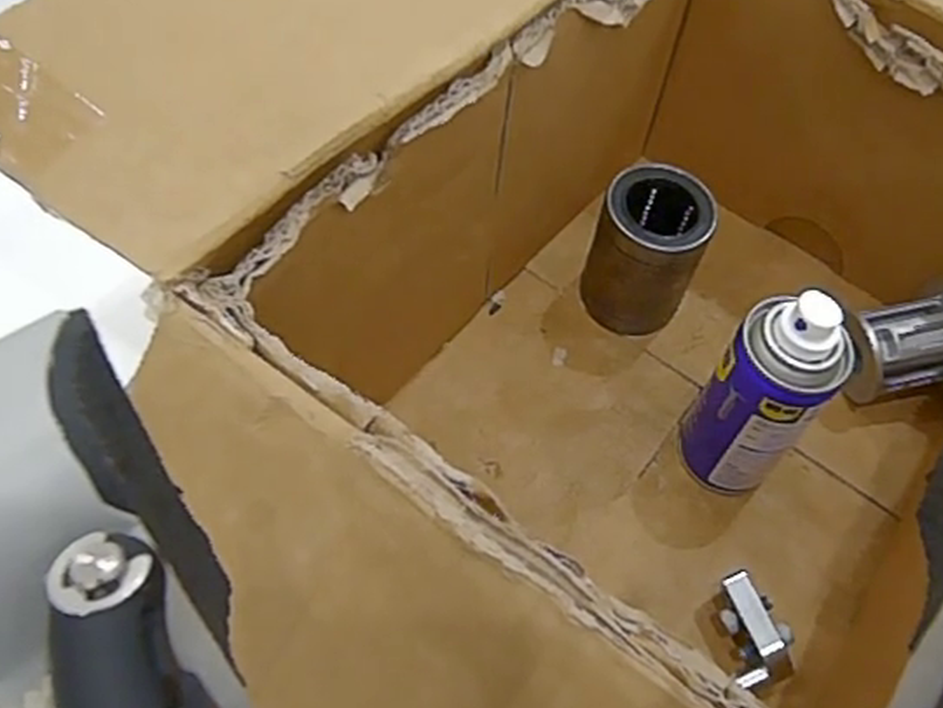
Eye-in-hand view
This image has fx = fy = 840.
More than 2.4 centimetres wide: is that true of the dark cylinder?
Answer: yes
How far are the metal bearing at (914, 340) and the blue spray can at (760, 399) from each other? Round it. Reply in plain English.
Answer: distance from the metal bearing to the blue spray can is roughly 12 centimetres
What size is the dark cylinder along its longest edge? Round it. Reply in plain English.
Answer: At its longest, the dark cylinder measures roughly 8 centimetres.
For the metal bearing and the small metal bracket, whose distance to the camera is larger? Reply in plain English.
Answer: Of the metal bearing and the small metal bracket, the camera is farther from the metal bearing.
